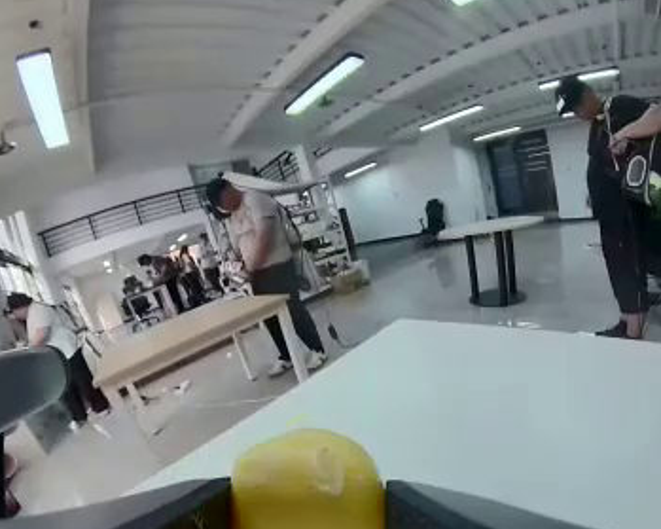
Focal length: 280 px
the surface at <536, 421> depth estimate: 0.8 ft
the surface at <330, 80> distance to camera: 8.6 ft
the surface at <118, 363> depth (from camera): 3.3 ft
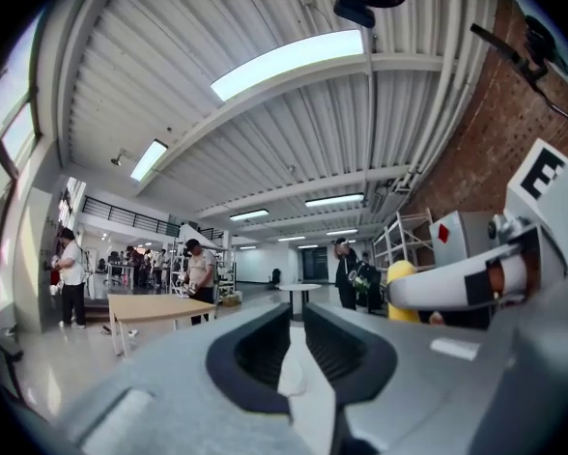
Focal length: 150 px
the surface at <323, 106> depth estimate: 4.1 ft
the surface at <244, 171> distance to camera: 7.7 ft
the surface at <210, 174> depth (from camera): 7.7 ft
